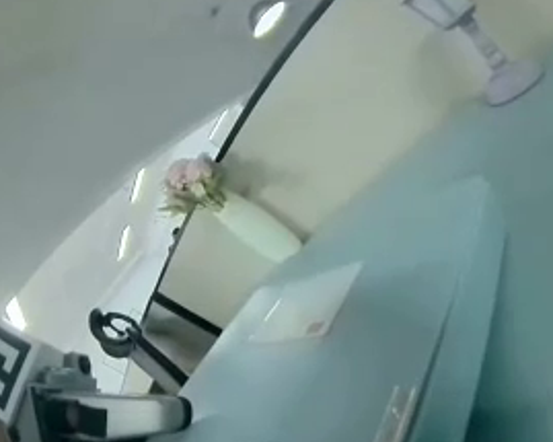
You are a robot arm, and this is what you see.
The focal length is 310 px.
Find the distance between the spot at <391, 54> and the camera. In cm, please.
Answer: It's roughly 42.1 cm from the lens.
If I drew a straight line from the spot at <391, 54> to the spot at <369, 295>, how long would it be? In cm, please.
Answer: They're about 41.9 cm apart.
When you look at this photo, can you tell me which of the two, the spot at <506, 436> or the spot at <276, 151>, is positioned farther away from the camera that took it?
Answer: Probably the spot at <276, 151>.
